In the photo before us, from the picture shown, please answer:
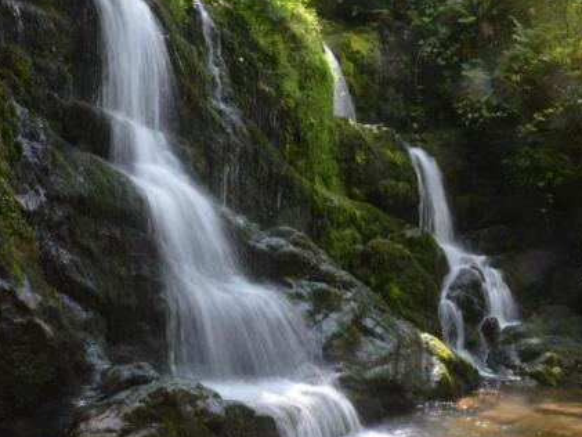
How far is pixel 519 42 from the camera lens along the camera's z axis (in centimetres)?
1455

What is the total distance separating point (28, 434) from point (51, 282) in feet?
4.49

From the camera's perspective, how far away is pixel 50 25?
7.99m

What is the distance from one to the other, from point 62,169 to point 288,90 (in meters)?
5.14

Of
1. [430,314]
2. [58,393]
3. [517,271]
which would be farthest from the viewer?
[517,271]

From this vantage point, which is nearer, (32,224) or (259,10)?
(32,224)

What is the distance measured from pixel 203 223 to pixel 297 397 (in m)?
2.28

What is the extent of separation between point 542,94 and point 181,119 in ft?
25.0

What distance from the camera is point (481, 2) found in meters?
15.6

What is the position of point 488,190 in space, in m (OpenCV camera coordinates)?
(3.84, -0.55, 14.45)

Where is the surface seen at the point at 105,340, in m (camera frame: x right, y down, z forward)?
(-1.52, 1.01, 6.35)

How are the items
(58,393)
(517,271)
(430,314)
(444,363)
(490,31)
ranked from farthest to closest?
(490,31) → (517,271) → (430,314) → (444,363) → (58,393)

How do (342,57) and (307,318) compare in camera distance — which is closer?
(307,318)

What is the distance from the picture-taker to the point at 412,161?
524 inches

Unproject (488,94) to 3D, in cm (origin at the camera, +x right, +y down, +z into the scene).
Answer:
(384, -241, 1445)

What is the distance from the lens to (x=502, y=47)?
50.5ft

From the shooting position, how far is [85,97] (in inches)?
332

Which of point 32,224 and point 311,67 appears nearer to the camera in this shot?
point 32,224

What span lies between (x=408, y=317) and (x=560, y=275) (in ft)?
15.0

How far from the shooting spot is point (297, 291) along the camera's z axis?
8.22m

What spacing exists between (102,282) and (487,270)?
7.67 metres

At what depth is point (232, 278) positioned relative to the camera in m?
8.01

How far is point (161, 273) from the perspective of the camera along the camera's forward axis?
709cm
